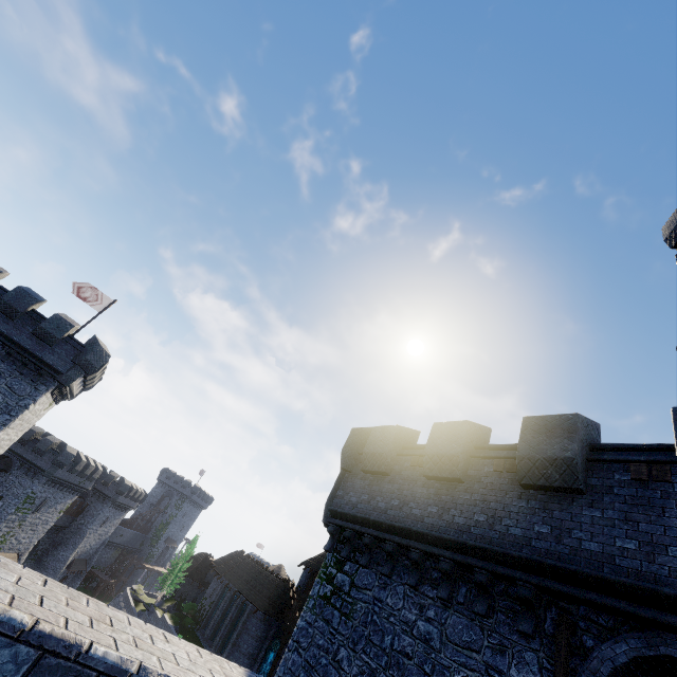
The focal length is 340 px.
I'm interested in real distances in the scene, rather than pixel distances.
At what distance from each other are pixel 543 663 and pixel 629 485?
382 centimetres

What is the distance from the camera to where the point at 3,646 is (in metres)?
2.01

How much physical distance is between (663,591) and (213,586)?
55.3m

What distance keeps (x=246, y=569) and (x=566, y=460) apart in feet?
163

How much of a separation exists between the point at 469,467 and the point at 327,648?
259 inches

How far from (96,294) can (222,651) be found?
39.2m

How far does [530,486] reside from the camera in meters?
8.11

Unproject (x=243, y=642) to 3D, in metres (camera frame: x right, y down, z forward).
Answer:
(-9.89, 31.75, 35.34)

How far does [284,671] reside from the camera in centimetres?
1016

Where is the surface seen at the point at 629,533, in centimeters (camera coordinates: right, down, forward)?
(553, 370, 642)

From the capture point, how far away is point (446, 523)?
30.2ft

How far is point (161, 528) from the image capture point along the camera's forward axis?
7681 cm

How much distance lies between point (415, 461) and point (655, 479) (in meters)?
6.19

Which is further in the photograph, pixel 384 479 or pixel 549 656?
pixel 384 479

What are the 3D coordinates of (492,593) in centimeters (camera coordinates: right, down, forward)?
(352, 584, 773)

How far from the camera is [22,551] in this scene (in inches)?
1622

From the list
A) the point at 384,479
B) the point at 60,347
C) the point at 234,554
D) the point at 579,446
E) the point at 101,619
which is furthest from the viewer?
the point at 234,554

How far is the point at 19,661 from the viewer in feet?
6.66

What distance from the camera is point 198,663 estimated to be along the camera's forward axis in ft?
9.63

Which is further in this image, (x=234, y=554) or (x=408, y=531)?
(x=234, y=554)

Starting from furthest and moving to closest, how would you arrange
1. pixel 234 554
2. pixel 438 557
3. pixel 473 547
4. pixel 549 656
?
1. pixel 234 554
2. pixel 438 557
3. pixel 473 547
4. pixel 549 656

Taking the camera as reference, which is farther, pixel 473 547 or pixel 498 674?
pixel 473 547

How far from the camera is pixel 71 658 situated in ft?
7.09
